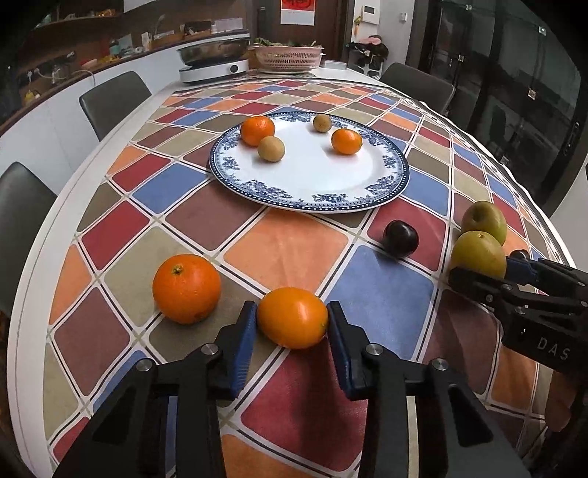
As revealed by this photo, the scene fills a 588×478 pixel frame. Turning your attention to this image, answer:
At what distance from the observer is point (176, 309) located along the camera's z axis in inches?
4.10

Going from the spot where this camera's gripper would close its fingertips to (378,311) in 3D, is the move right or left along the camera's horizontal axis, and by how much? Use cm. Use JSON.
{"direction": "right", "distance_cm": 5.5}

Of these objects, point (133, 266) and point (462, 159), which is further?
point (462, 159)

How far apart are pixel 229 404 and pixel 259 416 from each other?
1.7 cm

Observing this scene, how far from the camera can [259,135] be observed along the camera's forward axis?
0.729 ft

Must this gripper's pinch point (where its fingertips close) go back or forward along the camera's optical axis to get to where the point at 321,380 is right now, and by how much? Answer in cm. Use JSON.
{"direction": "back", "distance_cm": 2.3}

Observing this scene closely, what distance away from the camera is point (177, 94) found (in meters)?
0.47

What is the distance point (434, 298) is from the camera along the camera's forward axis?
0.448ft

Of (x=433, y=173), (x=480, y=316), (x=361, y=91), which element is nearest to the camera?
(x=480, y=316)

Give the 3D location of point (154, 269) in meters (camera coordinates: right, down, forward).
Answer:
(-0.101, 0.014, 0.144)

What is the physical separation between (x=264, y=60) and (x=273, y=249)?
73.1 cm

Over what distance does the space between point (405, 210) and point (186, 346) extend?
20.6 cm

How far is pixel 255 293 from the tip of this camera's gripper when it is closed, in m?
0.02

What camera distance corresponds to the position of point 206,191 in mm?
196

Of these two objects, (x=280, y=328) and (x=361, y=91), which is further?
(x=361, y=91)

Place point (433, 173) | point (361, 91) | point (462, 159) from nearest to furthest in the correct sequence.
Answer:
point (433, 173) → point (462, 159) → point (361, 91)

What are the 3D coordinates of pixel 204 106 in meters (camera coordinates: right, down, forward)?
(-0.176, -0.289, 0.365)

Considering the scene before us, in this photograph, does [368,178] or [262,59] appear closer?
[368,178]

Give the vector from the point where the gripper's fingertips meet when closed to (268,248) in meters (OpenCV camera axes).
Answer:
(-0.016, -0.036, 0.028)

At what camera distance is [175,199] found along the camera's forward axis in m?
0.19

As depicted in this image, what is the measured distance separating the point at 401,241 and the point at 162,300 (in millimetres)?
153

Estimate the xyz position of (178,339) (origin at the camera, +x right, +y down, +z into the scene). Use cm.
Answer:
(-6.8, 5.3, 11.6)

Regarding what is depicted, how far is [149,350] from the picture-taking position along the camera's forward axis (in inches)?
4.31

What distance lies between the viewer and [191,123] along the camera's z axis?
1.010 feet

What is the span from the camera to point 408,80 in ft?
1.93

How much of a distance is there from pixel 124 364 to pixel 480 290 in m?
0.23

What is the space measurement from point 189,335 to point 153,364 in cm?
5.8
